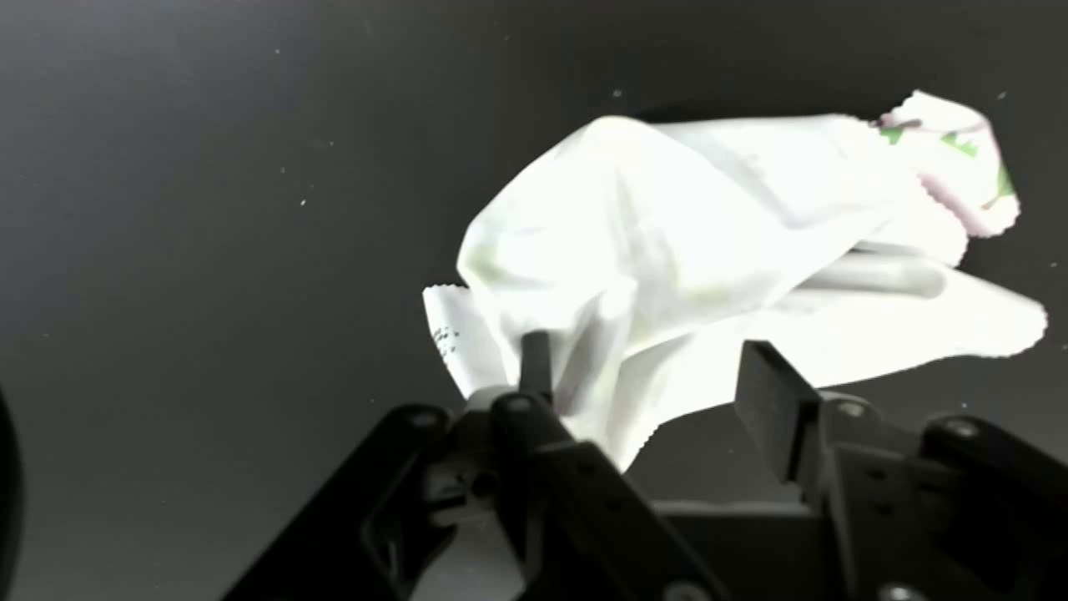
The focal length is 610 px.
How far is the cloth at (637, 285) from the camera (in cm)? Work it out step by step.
Real span ≈ 18.2 cm
Edges: (435, 345), (994, 181)
Apparent span = sqrt((994 - 435)^2 + (345 - 181)^2) = 583 px
Distance from the camera = focal length * real span / apparent span = 610 * 18.2 / 583 = 19.0 cm
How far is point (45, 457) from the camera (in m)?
0.361
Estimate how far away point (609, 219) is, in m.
0.183
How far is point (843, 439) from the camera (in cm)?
11.4
